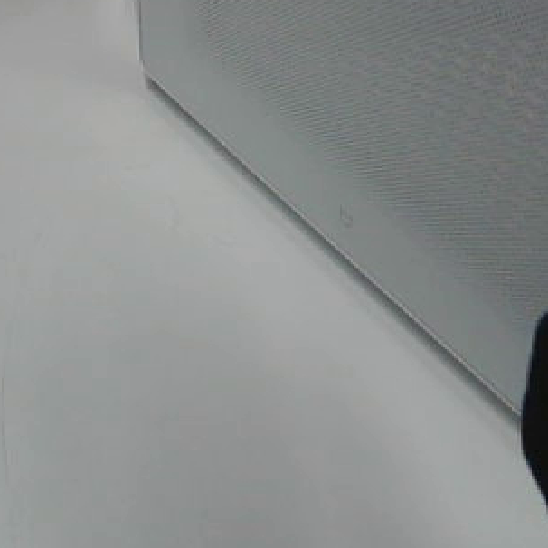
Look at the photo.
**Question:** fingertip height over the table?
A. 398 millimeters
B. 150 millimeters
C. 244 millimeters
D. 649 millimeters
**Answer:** C

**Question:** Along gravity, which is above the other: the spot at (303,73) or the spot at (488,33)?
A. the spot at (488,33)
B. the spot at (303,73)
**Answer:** A

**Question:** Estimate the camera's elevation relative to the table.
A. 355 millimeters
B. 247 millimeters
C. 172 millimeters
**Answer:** A

